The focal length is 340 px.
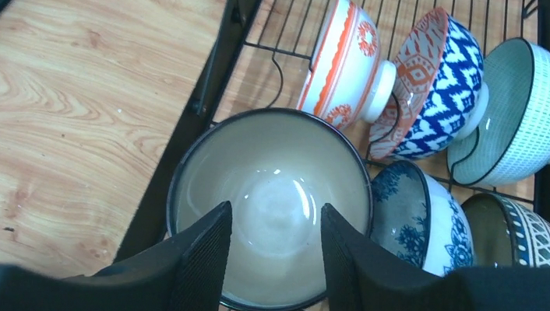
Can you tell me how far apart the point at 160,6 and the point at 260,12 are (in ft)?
0.372

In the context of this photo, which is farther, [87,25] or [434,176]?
[87,25]

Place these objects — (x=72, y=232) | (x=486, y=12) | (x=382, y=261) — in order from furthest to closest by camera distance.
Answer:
(x=486, y=12) → (x=72, y=232) → (x=382, y=261)

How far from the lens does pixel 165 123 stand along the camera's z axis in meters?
0.326

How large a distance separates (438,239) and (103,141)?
0.975 feet

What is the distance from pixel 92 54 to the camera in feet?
1.186

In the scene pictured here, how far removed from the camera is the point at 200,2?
1.256ft

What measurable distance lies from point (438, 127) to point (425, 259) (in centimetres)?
9.5

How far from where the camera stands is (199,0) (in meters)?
0.384

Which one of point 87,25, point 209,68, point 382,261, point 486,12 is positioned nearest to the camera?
point 382,261

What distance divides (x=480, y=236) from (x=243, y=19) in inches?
9.82

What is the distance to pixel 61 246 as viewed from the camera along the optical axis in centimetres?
28.5

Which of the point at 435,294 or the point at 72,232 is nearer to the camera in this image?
the point at 435,294

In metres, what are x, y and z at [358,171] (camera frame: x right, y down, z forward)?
(0.051, 0.010, 0.203)

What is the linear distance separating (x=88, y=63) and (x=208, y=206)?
0.241 m

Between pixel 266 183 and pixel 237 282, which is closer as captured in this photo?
pixel 237 282

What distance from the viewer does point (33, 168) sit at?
1.031 ft

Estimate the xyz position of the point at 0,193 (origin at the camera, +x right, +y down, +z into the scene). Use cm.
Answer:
(-24.5, 3.5, 30.6)

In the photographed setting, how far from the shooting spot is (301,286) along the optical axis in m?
0.193

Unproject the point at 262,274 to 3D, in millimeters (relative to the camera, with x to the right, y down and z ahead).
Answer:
(-8, 73, 203)

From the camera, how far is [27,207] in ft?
0.986

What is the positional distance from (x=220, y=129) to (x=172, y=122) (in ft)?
0.426

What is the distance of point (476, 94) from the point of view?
210mm
